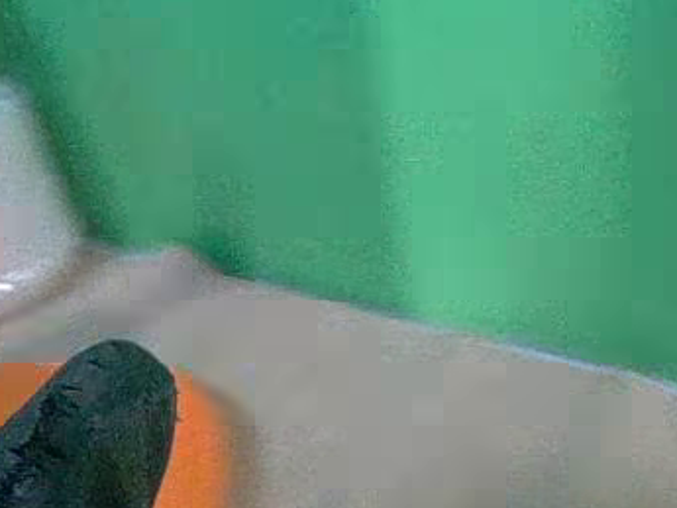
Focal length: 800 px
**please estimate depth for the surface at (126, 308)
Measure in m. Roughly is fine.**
0.38 meters.

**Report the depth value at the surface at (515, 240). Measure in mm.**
278 millimeters.

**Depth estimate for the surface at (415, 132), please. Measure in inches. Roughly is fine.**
11 inches.

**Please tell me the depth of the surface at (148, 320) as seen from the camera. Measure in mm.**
365 millimeters.

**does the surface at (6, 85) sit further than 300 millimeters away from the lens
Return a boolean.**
True

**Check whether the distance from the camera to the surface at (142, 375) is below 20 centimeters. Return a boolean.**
True

